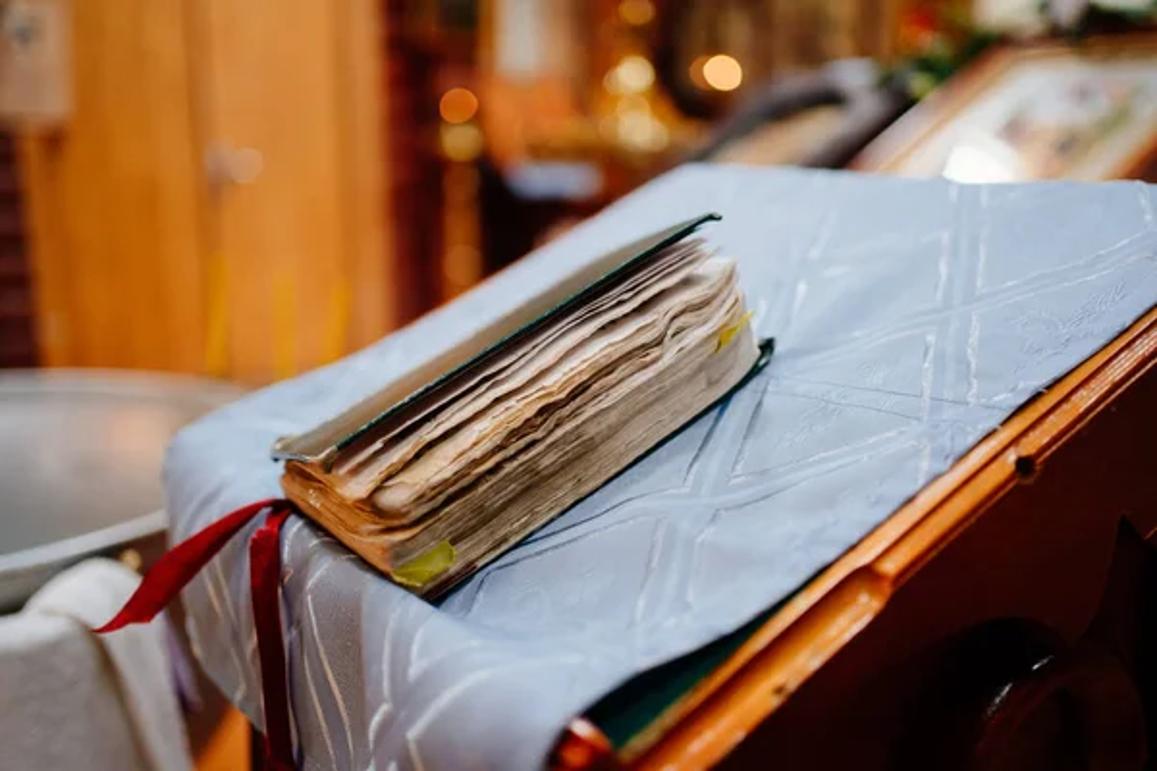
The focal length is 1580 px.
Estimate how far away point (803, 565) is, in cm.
45.9
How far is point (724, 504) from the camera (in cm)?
49.8
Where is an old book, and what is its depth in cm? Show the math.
Position in the image: (529, 413)
Endpoints: (328, 529), (737, 286)
Apparent span = sqrt((737 - 328)^2 + (529 - 286)^2) = 476 px
Physical span: about 15.5 cm
Distance from the camera = focal length * physical span / apparent span = 1580 * 15.5 / 476 = 51.4 cm
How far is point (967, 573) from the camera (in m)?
0.476
